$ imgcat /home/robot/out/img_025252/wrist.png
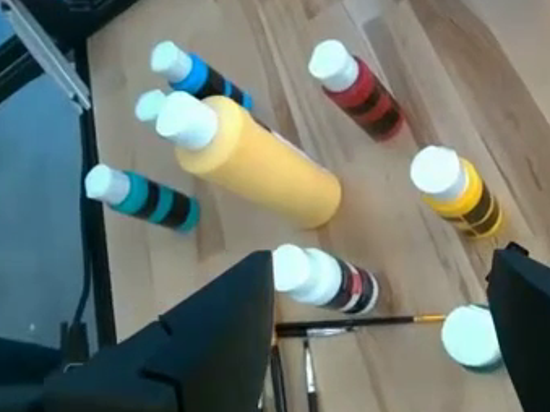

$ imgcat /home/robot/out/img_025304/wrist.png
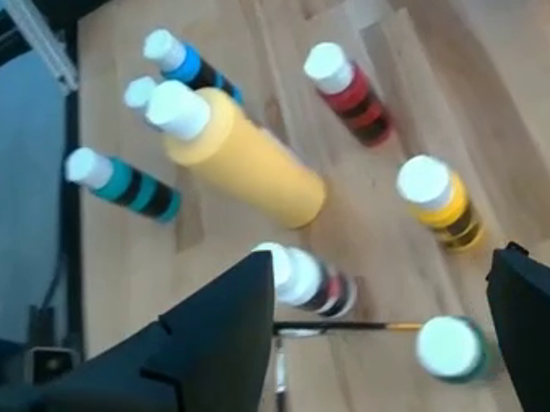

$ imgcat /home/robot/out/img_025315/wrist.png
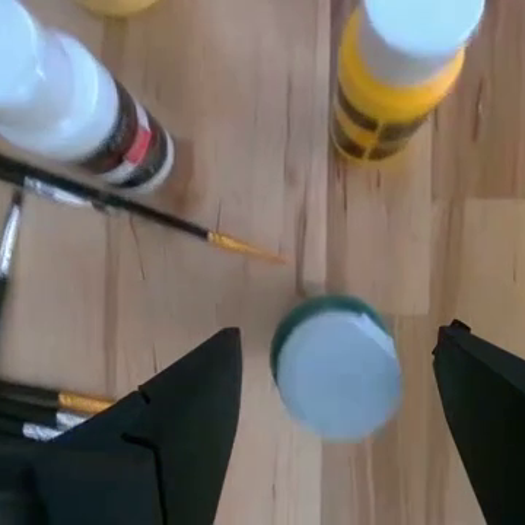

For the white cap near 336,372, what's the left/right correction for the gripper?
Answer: left: 3 millimetres
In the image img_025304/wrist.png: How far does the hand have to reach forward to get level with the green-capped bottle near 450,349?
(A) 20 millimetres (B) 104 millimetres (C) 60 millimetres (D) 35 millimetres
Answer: B
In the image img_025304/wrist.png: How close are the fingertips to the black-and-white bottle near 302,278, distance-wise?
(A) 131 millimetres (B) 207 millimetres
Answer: B
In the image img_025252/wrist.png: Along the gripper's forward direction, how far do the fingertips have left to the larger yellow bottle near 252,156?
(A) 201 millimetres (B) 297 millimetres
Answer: A
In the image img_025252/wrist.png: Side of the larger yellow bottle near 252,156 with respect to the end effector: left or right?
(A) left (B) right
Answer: A
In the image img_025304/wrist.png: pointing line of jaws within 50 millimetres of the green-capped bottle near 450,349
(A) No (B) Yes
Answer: A
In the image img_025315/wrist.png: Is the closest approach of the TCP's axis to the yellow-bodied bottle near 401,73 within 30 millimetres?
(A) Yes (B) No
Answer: B
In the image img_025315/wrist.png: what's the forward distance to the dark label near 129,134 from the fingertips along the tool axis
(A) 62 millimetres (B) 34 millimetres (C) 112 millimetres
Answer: A
